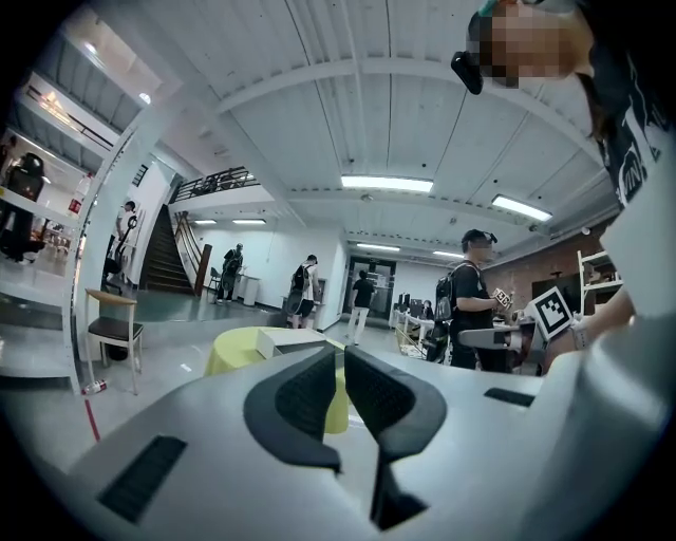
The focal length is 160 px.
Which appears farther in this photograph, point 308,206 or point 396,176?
point 308,206

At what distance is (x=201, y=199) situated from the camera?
380.2 cm

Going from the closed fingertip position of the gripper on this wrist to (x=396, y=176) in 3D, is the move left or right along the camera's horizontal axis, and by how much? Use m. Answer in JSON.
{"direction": "right", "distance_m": 0.737}

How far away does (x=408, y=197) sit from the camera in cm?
260.6

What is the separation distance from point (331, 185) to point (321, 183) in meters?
0.18

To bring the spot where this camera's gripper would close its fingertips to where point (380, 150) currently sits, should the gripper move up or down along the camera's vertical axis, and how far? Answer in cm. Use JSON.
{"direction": "up", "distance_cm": 166.9}

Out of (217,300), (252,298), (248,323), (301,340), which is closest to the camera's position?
(301,340)

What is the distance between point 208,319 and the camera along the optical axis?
188.5 cm

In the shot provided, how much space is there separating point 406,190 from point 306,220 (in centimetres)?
273.0

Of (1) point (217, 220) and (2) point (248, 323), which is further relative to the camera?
(1) point (217, 220)

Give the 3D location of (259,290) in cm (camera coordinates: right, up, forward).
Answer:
(-219.1, -56.6, 416.2)

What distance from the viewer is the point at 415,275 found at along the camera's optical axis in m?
5.09

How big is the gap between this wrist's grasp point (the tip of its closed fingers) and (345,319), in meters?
5.79

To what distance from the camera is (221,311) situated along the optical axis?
253.6 cm

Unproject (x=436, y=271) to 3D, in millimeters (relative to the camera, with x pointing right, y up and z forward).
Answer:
(3419, -44, 5014)

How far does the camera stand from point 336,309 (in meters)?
4.87

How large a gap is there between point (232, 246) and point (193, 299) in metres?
2.42

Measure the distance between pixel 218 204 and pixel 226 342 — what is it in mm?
4594

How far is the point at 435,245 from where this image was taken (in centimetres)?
433.8

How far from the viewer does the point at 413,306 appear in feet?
11.10

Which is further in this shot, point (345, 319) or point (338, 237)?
point (345, 319)

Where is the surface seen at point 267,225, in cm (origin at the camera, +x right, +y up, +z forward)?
(-213.8, 134.8, 453.7)

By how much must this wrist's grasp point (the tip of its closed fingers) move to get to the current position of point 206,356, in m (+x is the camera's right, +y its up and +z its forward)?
(-1.603, -1.003, 1.358)

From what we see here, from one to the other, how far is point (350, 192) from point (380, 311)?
3850mm

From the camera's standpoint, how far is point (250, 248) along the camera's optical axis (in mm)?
4468

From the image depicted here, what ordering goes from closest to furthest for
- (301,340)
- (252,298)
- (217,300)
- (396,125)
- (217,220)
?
(301,340) → (396,125) → (217,300) → (252,298) → (217,220)

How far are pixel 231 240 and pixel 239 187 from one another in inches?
73.28
